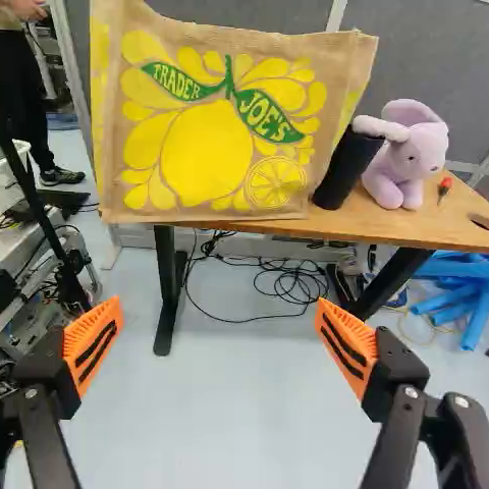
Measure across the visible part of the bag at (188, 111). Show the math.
Actual size ≈ 43.6 cm
Opposite edges: (92, 111), (354, 111)
Apparent size = 354 − 92 = 262 px
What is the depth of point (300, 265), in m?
1.383
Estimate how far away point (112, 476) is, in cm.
69.3
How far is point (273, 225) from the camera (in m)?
0.520
